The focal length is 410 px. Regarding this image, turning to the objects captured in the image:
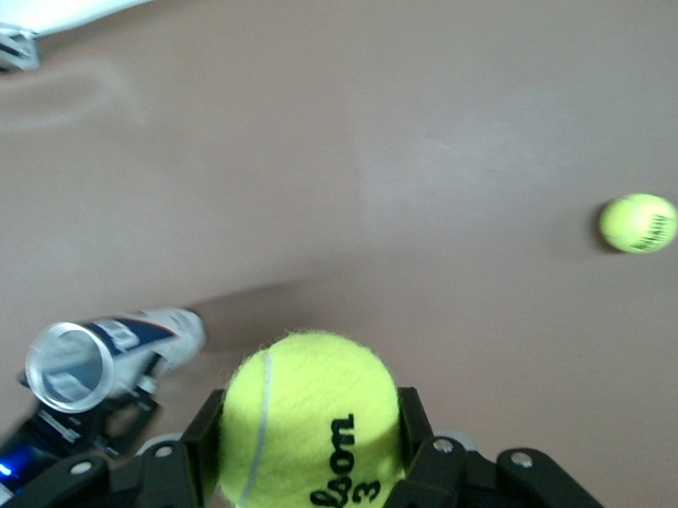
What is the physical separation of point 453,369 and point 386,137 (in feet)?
1.042

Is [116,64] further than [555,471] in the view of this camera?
Yes

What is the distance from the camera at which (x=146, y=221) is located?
1.854ft

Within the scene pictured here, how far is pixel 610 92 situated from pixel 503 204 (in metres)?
0.180

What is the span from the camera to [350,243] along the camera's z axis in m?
0.540

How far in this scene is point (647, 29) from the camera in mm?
476

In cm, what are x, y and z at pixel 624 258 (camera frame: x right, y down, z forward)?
(35.3, 0.4, 50.6)

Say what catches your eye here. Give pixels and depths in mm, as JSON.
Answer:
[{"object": "can", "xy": [111, 356], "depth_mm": 355}, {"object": "yellow tennis ball", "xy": [309, 420], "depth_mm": 117}]

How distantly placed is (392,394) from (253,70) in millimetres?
504

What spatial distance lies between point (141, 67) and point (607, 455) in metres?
0.804

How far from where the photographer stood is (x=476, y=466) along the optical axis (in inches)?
4.31

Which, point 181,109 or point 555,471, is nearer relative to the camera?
point 555,471

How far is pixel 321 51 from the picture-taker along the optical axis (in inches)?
20.36

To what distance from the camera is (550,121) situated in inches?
19.63

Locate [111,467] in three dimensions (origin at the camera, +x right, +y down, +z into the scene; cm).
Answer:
(-22.2, 20.5, 39.3)

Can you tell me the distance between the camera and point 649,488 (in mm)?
533

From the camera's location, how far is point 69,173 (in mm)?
569

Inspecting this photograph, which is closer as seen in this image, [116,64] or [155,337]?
[155,337]
